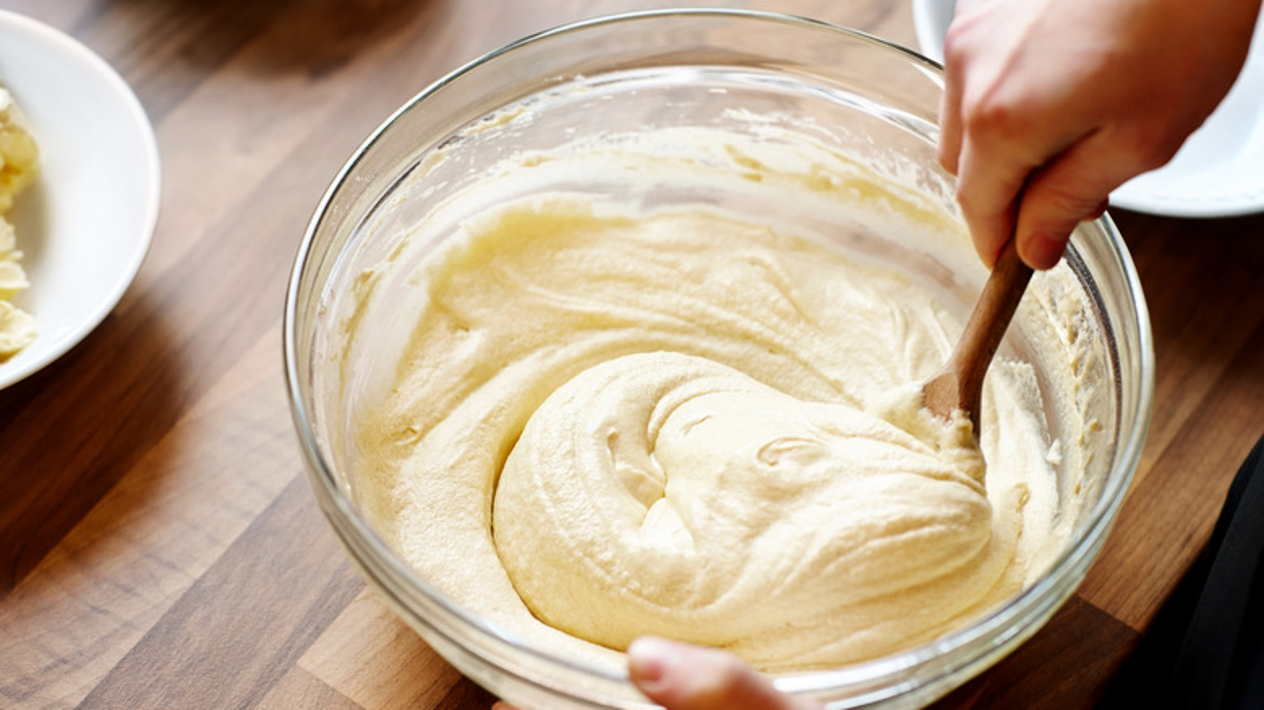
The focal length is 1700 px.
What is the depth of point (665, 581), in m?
0.505
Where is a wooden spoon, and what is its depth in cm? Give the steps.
Location: (979, 341)
Endpoints: (943, 419), (1016, 247)
Span in the image = √((1016 - 943)² + (419 - 247)²) = 187 px
Actual span ≈ 5.7 cm
Distance from the camera = focal length × actual span / span in the image = 1700 × 5.7 / 187 = 51.8 cm
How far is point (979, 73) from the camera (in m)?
0.457
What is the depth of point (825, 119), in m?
0.594
